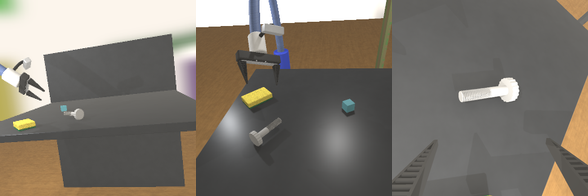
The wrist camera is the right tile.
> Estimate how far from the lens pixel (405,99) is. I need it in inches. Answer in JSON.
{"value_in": 10.0}
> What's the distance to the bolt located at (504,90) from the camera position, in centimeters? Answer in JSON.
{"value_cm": 31.2}
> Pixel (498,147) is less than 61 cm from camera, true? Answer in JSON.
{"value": true}
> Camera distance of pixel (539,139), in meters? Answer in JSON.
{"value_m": 0.346}
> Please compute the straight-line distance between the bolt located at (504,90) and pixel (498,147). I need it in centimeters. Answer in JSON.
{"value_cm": 10.5}
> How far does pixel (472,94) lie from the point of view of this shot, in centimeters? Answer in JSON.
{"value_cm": 27.8}
